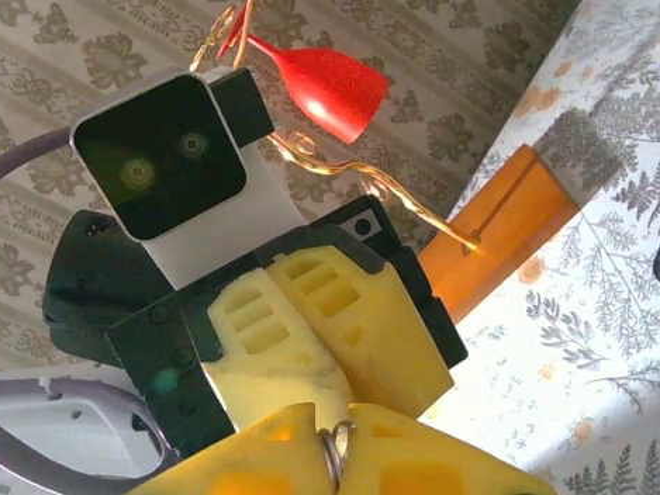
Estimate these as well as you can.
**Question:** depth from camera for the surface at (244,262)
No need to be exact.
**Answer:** ~18cm.

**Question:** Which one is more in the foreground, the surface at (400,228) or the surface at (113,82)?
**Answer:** The surface at (113,82).

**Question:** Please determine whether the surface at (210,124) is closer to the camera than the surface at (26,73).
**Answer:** Yes.

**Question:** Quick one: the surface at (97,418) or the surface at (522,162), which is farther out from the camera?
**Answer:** The surface at (522,162).

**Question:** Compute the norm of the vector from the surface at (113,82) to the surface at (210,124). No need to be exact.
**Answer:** ~53cm.

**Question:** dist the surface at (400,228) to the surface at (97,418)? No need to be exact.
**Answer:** ~53cm.

